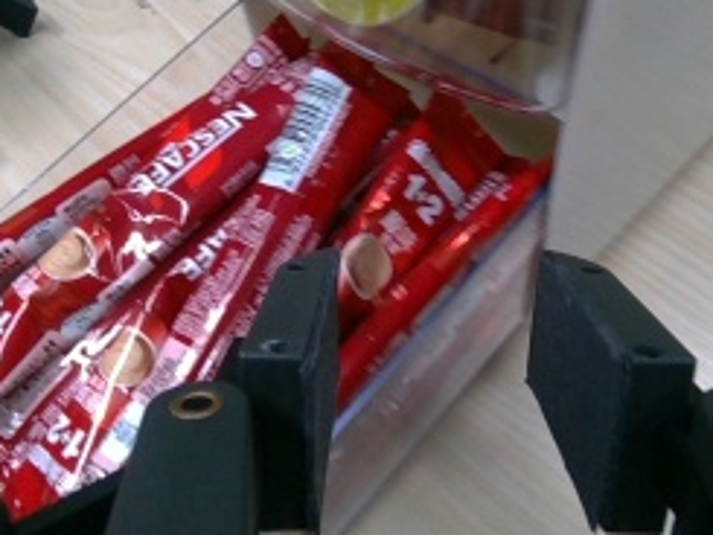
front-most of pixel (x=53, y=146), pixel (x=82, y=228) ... pixel (x=82, y=228)
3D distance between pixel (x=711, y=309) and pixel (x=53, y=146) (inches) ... 11.1
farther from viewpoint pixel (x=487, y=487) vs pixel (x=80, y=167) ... pixel (x=80, y=167)
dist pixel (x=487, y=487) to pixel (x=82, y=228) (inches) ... 5.4
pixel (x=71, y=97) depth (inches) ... 12.3
